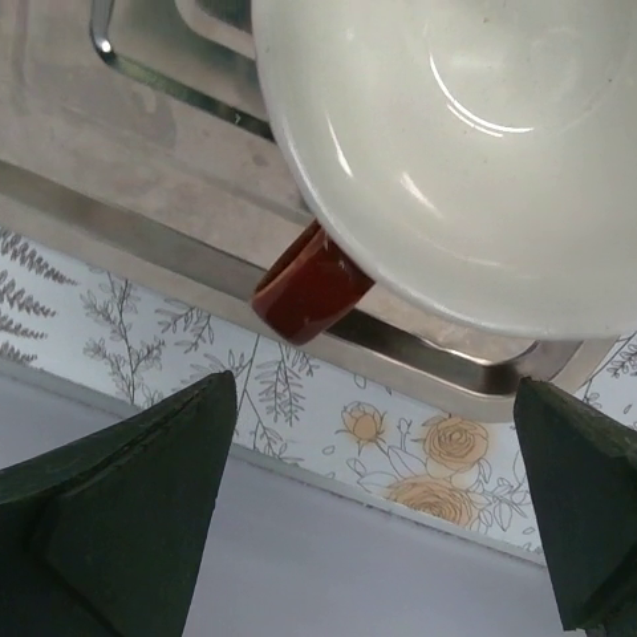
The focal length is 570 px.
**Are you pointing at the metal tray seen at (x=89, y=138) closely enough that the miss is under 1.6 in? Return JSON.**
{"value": false}

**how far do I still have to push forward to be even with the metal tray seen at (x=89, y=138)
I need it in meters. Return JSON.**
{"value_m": 0.088}

